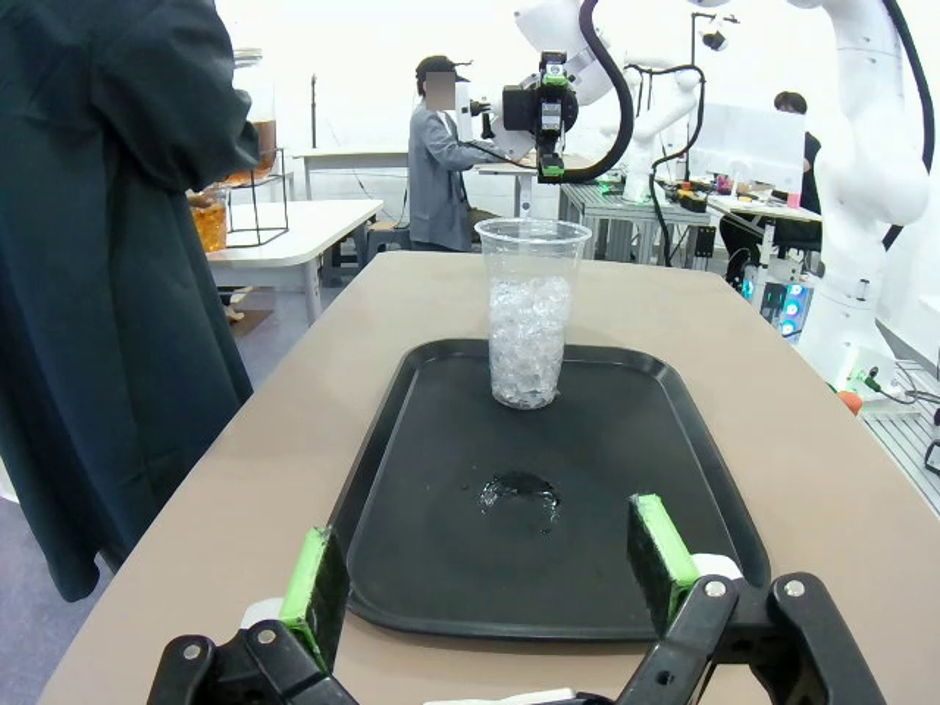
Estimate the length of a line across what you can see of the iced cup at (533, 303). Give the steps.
True size ~ 16.2 cm
Endpoints: (533, 219), (533, 409)
Apparent size = 409 - 219 = 190 px
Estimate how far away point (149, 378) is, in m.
0.400
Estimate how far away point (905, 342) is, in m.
2.661
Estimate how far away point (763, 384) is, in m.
0.501
